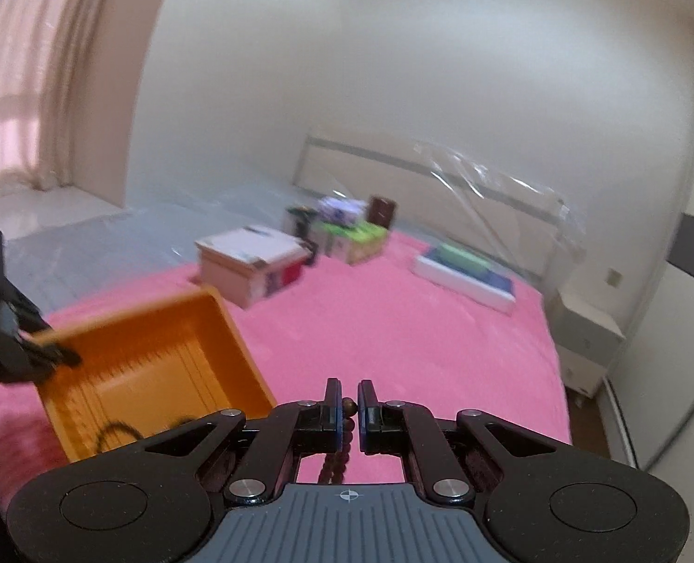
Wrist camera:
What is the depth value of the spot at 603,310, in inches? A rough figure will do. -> 66in, roughly.
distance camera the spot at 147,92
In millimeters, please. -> Its depth is about 992mm.
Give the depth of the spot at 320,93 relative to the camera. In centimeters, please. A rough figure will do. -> Around 198cm.
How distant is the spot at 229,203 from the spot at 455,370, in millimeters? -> It's about 1149mm.
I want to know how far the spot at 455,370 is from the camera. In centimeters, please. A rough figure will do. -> The spot at 455,370 sits about 67cm away.
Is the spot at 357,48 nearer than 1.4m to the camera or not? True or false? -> False.
